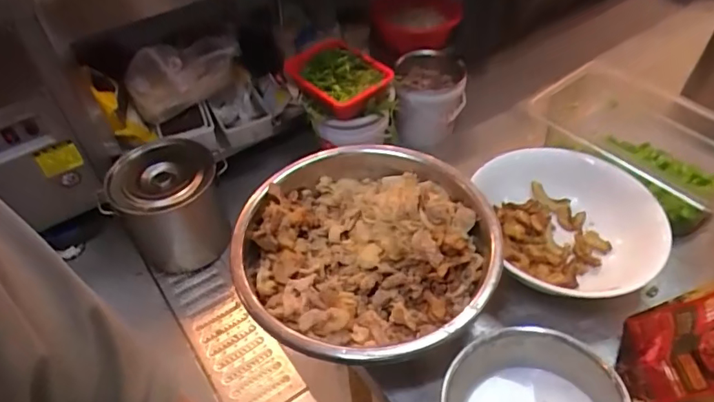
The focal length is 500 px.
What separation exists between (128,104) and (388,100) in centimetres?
71.4

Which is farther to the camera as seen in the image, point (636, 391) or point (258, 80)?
point (258, 80)

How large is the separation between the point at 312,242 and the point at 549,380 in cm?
27.1

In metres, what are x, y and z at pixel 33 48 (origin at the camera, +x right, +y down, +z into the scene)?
(-0.659, -0.310, 1.025)

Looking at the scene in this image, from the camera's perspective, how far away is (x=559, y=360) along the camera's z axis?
17.10 inches

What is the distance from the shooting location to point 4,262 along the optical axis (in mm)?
227

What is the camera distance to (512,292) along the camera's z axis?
55.9cm

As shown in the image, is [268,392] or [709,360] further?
[268,392]

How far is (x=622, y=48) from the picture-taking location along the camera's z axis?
1625mm

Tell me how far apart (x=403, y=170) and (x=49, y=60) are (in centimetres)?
89.0

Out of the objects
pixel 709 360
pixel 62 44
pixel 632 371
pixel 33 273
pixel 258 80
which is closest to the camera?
pixel 33 273

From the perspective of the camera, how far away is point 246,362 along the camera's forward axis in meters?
1.357

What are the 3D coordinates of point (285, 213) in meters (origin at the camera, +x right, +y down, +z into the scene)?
(-0.076, 0.013, 0.533)

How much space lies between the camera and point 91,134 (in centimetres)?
126.7

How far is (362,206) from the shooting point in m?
0.575

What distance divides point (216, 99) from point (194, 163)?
24.4 cm

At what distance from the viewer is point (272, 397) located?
4.299 ft

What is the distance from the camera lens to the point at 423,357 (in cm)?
45.3

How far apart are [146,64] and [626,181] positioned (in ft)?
3.847

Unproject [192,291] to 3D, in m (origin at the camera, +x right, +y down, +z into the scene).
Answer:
(-0.483, 0.265, 1.471)

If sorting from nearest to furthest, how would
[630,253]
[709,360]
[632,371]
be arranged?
[709,360] < [632,371] < [630,253]

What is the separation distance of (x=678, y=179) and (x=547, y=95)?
190 mm

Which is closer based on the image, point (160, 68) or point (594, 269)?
point (594, 269)
